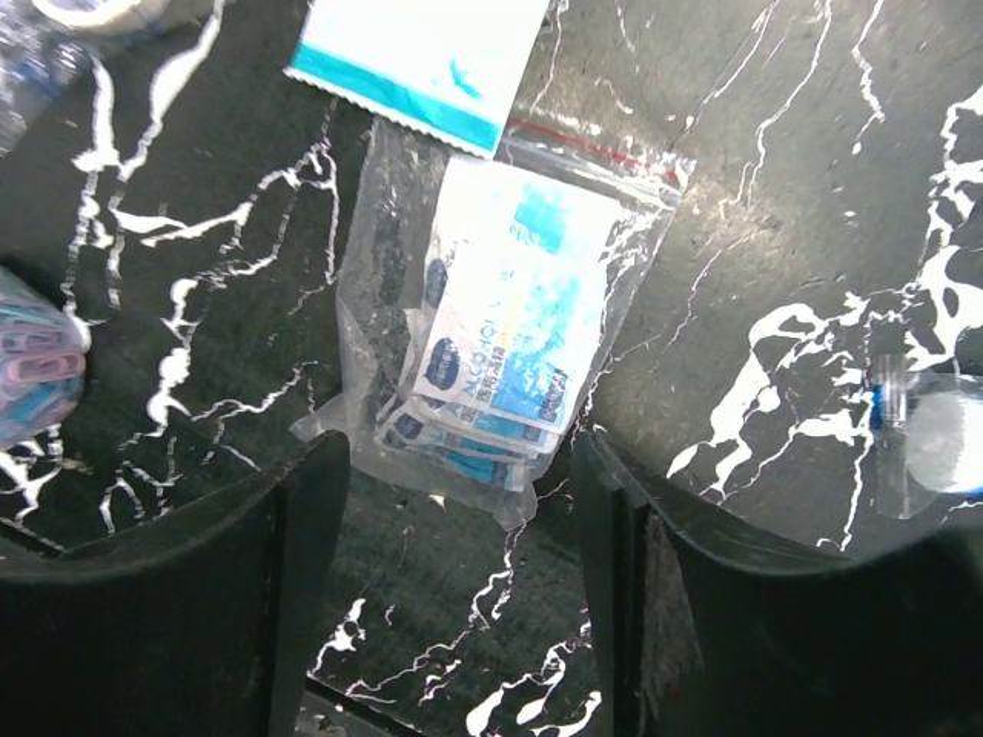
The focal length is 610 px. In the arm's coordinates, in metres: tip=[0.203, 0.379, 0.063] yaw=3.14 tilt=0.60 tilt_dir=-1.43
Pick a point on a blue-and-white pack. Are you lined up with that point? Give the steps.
Blue-and-white pack: pixel (435, 65)
Spot straight below the gripper: (475, 391)
Gap right in the picture ≈ -0.012 m
Gap up in the picture ≈ 0.093 m
Picture right, in the arm's axes = (cos(yaw), sin(yaw)) = (cos(3.14), sin(3.14)) = (-1.000, 0.002)
Picture up, in the arm's axes = (-sin(yaw), cos(yaw)) = (-0.002, -1.000)
Move = gap right × picture right + gap up × picture up = -0.012 × (-1.000, 0.002) + 0.093 × (-0.002, -1.000) = (0.012, -0.093) m
New position = tip + move = (0.203, 0.379) + (0.012, -0.093) = (0.215, 0.286) m
Distance to move = √(0.012² + (-0.093)²) = 0.094 m
Lined up (within 0.02 m)? 0.094 ≥ 0.02, so no
